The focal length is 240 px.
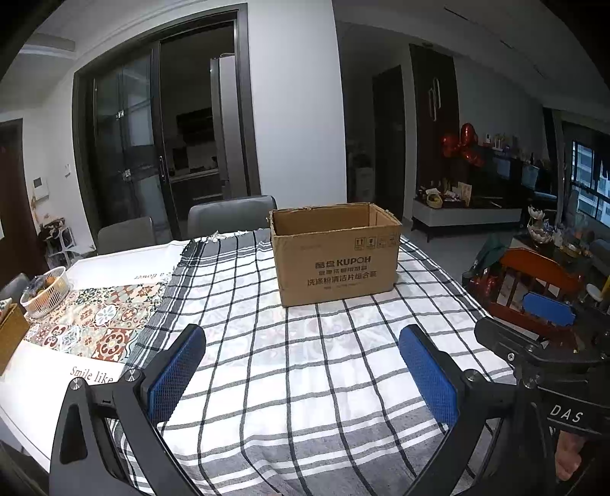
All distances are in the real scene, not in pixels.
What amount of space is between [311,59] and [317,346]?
64.99 inches

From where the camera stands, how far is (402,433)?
211mm

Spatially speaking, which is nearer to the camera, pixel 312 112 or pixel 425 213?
pixel 312 112

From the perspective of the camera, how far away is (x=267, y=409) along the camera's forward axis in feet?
0.862

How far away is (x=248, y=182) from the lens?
1.566 meters

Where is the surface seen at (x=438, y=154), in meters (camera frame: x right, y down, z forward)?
(1.594, -1.225, 2.204)

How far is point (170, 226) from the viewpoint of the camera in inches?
64.85

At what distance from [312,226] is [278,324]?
0.768 feet

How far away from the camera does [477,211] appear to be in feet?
7.236

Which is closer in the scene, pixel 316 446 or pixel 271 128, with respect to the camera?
pixel 316 446

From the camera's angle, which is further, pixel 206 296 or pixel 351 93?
pixel 351 93

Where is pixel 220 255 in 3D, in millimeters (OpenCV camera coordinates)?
(-248, -11, 682)

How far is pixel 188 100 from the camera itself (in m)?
2.706

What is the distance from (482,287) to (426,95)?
2511mm

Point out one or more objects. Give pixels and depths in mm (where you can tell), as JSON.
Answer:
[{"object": "open brown cardboard box", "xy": [336, 256], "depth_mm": 408}, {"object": "patterned runner", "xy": [95, 324]}, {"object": "black-and-white checked tablecloth", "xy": [305, 363], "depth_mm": 333}, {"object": "white basket", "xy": [46, 292]}]

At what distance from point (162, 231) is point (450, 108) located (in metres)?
3.299

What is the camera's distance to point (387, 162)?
3.070 m

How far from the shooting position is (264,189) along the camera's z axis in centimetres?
153.4
